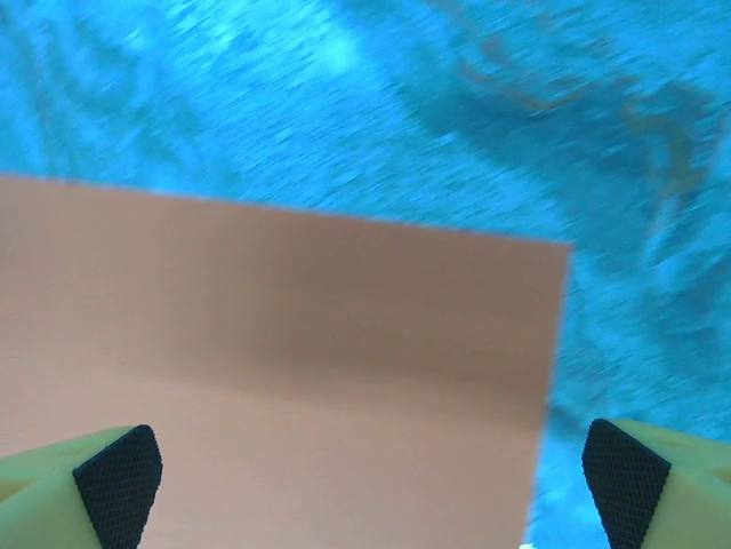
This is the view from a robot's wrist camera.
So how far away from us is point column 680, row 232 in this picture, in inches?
4.5 inches

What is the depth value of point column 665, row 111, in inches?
4.5 inches

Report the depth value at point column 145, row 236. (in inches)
5.4 inches

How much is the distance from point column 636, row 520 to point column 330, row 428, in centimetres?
7.7 centimetres

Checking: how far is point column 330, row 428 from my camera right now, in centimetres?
12.8 centimetres

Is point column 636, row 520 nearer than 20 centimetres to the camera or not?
yes

